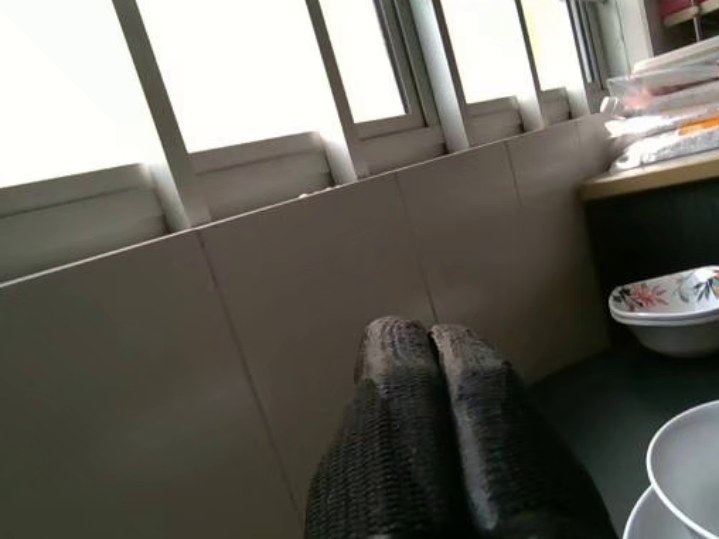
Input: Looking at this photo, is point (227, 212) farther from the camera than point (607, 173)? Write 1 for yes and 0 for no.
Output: 0
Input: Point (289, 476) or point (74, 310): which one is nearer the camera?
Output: Point (74, 310), I think.
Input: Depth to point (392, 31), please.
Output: It's roughly 668 mm from the lens.
